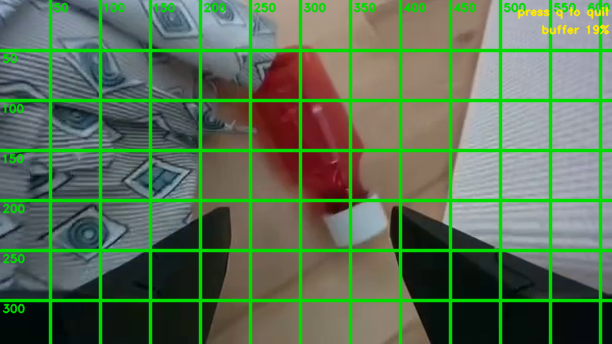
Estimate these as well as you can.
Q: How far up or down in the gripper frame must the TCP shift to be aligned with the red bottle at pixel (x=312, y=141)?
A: Around 0.6 cm up, I think.
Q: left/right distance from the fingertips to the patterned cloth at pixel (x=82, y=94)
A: Best guess: 7.6 cm to the left.
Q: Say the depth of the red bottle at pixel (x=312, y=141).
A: About 17.1 cm from the camera.
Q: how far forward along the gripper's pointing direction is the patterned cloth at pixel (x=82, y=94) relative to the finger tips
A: Roughly 1.4 cm.
